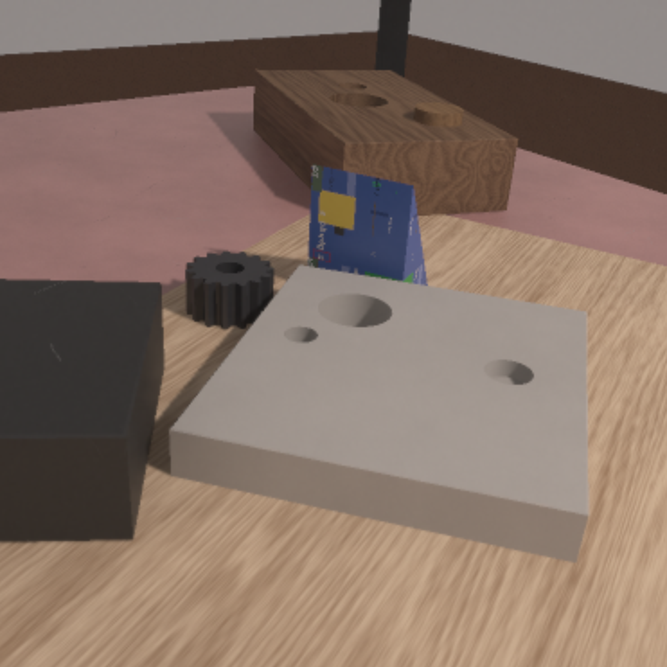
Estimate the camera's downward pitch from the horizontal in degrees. 28
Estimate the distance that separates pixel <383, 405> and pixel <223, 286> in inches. 4
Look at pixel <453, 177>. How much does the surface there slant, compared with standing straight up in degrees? 0
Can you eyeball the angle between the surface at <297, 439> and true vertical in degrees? 90
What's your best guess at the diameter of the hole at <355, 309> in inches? 1
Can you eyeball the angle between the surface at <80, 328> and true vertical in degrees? 90
